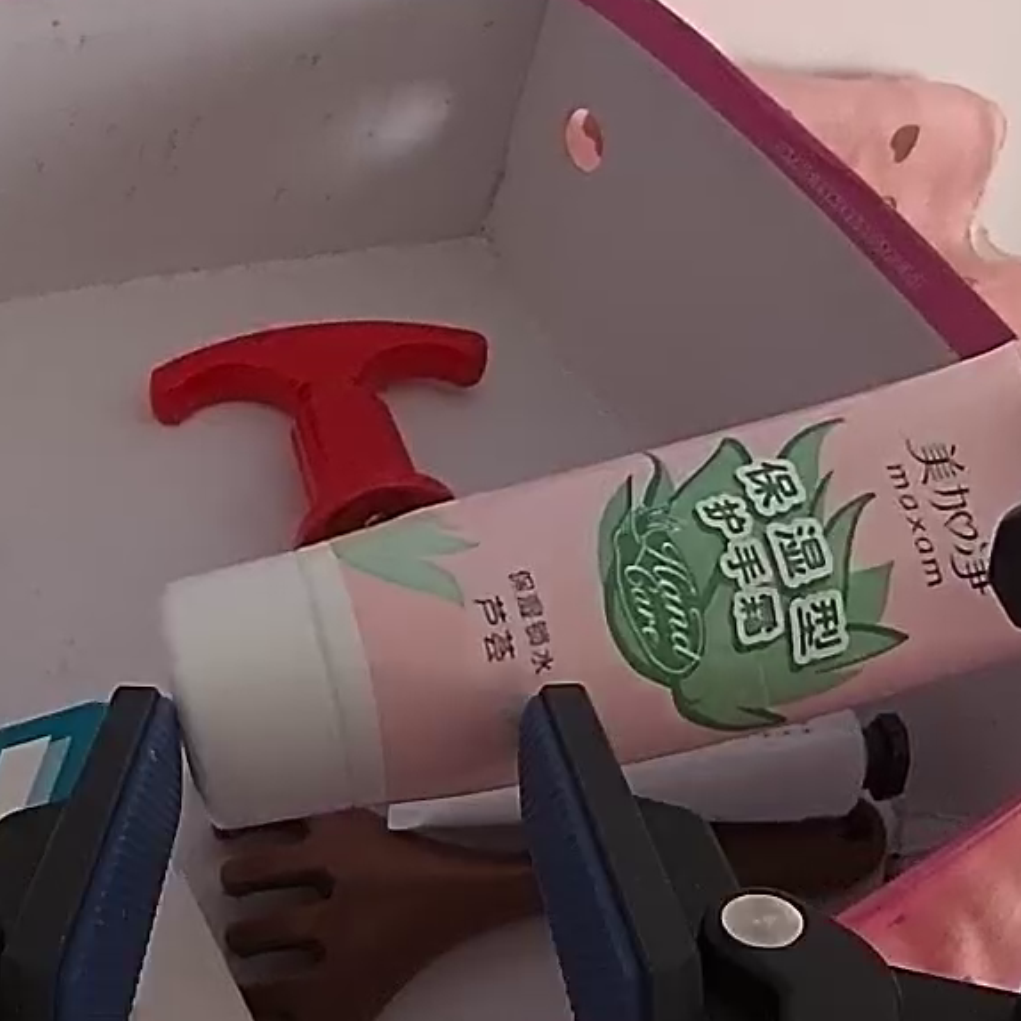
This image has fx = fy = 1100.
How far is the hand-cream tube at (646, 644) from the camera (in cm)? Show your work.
Real size ≈ 3.7 cm
Opposite edges: (597, 468), (676, 747)
Size in the image = √((676 − 597)² + (747 − 468)²) = 290 px
Depth = focal length × real size ÷ size in the image = 1100 × 3.7 ÷ 290 = 14.0 cm
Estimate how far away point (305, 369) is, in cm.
26.7
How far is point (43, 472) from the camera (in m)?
0.255
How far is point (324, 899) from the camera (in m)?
0.185
